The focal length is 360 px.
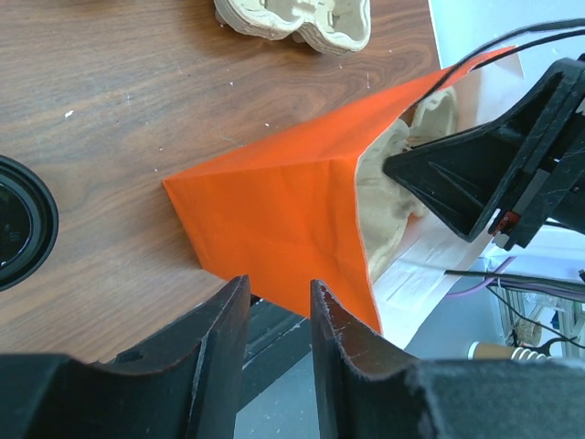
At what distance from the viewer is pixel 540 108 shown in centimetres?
16.4

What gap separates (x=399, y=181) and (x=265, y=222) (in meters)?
0.096

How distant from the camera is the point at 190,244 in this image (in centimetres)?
39.4

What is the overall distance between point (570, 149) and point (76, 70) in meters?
0.377

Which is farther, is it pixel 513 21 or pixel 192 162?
pixel 513 21

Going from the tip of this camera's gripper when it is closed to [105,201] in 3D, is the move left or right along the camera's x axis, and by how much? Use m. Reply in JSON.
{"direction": "left", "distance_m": 0.177}

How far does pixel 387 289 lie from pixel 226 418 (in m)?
0.182

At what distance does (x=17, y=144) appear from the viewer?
0.971 ft

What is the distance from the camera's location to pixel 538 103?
16.3cm

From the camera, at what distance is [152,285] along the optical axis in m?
0.371

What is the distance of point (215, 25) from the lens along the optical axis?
40.0 centimetres

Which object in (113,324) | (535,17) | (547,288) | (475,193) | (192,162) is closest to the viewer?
(475,193)

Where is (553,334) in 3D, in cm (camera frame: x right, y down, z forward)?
(67.6, 29.6, 93.3)

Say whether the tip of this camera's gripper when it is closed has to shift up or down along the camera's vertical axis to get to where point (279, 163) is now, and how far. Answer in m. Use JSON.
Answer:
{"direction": "up", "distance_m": 0.059}

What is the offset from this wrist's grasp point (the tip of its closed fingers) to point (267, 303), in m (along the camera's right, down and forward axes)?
(-0.032, 0.080, 0.315)

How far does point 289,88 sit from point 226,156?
165 millimetres

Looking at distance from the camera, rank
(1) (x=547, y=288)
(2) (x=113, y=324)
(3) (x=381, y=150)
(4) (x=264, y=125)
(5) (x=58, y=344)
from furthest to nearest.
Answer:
(1) (x=547, y=288) → (4) (x=264, y=125) → (2) (x=113, y=324) → (5) (x=58, y=344) → (3) (x=381, y=150)

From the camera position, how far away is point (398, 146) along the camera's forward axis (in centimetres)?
25.6

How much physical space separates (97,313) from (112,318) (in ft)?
0.052

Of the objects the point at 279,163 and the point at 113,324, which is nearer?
the point at 279,163

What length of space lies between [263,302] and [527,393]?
440 millimetres

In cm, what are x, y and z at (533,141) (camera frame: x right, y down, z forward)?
(10.9, -3.8, 16.4)

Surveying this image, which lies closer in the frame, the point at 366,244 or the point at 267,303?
the point at 366,244

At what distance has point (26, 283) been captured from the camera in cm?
30.4

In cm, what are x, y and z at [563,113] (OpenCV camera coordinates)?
(11.8, -4.8, 15.6)

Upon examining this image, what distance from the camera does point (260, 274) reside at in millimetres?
285

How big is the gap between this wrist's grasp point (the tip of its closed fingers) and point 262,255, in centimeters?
11.9
